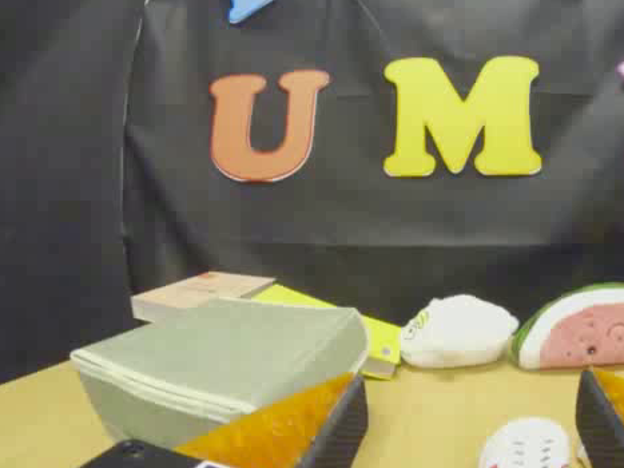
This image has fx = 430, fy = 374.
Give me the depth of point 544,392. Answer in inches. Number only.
19
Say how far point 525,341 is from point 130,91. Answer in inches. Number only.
48
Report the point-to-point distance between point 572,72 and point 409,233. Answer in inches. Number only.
22
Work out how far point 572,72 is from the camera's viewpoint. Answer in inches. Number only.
30
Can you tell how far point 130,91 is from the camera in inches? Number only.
44
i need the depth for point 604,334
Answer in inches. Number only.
20
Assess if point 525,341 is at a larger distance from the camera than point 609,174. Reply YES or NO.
NO
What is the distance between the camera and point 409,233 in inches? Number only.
36
